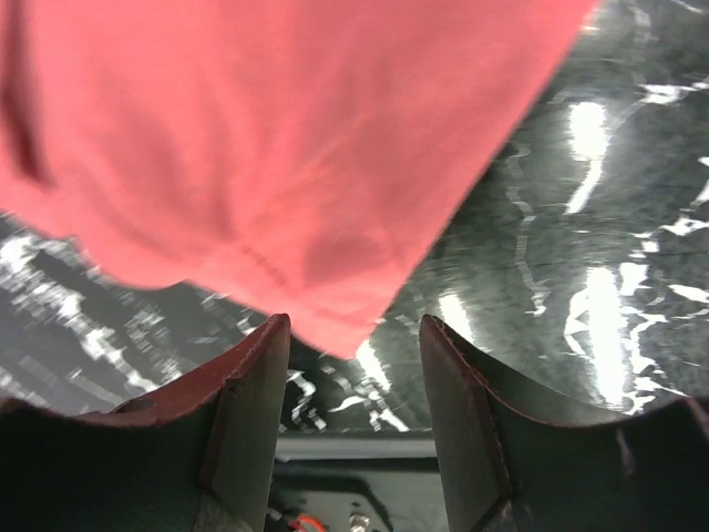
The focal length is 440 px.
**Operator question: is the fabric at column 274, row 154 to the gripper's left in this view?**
Yes

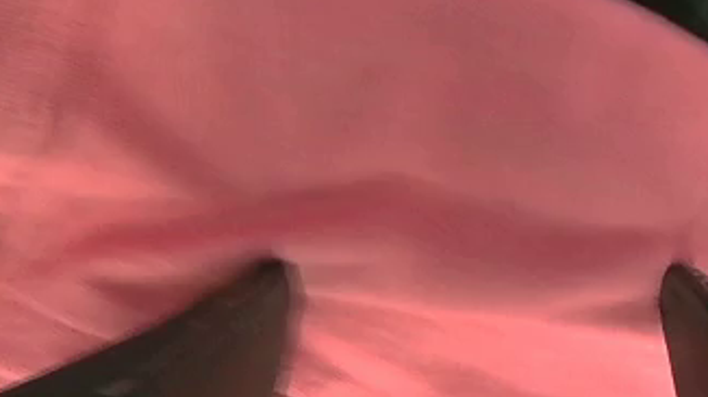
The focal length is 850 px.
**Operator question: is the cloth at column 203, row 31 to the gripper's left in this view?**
Yes

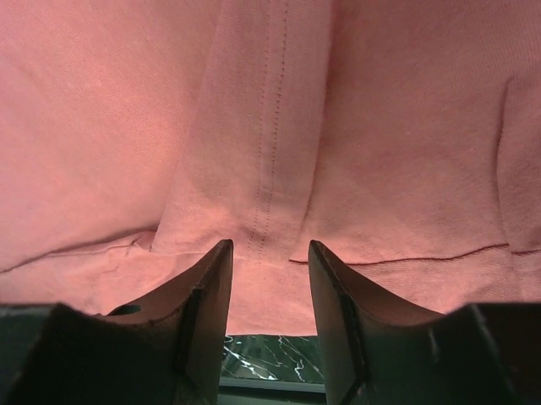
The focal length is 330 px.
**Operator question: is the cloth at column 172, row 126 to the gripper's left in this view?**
Yes

